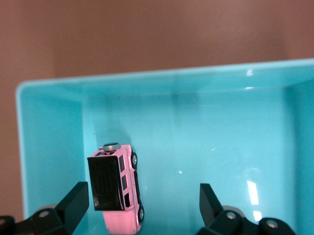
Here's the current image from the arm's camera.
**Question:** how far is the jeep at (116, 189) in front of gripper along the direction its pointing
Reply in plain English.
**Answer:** The approach-axis offset between the TCP and the jeep at (116, 189) is 4.4cm.

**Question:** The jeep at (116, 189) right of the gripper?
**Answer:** No.

